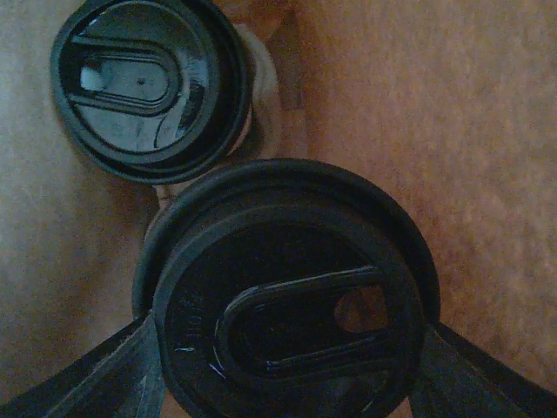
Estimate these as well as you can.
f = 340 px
What's the depth of the surface at <233, 253> in this frame (m)? Return JSON.
Answer: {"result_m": 0.085}
Where along the depth axis is the surface at <216, 219>, counting from the camera (m)? Return JSON.
Answer: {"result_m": 0.084}
Give an estimate of the distance between the surface at <233, 253> and the surface at <257, 175>. Use m. Return JSON.
Answer: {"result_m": 0.023}
Find the depth of the surface at <257, 175>. Use m. Return JSON.
Answer: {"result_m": 0.093}
Give me the range from the camera to the surface at <179, 269>. Use m. Return JSON.
Answer: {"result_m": 0.085}
How much distance lies between the surface at <385, 202> and the surface at <179, 269>, point to point (m)? Return JSON.
Answer: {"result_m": 0.058}
